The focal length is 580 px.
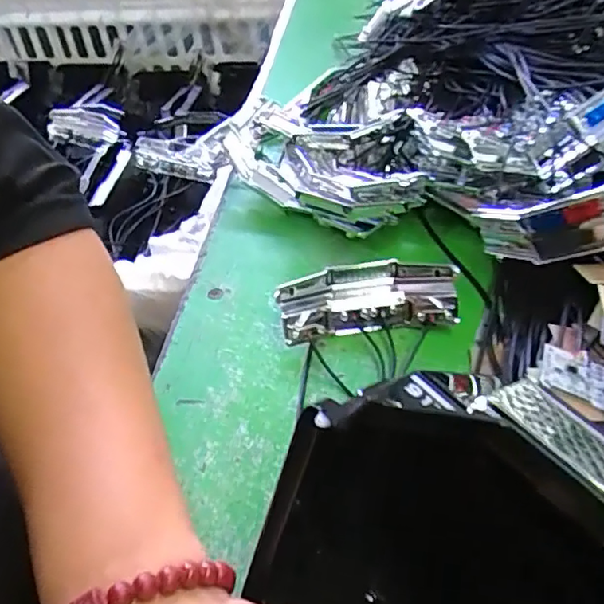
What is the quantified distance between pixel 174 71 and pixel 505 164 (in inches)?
29.69

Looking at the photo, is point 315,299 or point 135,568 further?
point 315,299

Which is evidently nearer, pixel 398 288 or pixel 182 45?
pixel 398 288

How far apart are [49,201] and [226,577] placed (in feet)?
0.594

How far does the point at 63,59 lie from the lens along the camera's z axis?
0.981 meters

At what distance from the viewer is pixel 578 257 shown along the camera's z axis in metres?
0.294

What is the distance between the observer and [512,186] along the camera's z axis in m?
0.347

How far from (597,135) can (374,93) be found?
159 millimetres

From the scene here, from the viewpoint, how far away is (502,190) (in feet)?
1.155

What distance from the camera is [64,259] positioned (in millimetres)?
263

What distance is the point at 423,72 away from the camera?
0.438m

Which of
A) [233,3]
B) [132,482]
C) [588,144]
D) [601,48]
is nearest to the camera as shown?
[132,482]

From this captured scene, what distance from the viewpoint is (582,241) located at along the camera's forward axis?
0.957 ft

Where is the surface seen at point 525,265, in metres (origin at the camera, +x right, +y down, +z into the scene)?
(0.120, -0.020, 0.313)

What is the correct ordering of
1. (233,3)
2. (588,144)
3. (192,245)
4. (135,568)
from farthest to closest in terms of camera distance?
(233,3), (192,245), (588,144), (135,568)

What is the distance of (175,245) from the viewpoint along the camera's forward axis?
42.5 cm

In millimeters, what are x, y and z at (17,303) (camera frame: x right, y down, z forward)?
(-117, 1, 239)

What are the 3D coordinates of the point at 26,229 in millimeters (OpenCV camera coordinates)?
(-121, -32, 255)

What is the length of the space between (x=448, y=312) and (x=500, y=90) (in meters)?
0.154

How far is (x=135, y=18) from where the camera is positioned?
3.000ft

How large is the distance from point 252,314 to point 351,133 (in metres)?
0.130

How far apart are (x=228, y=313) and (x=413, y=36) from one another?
23.5cm

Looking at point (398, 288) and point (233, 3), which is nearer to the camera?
point (398, 288)
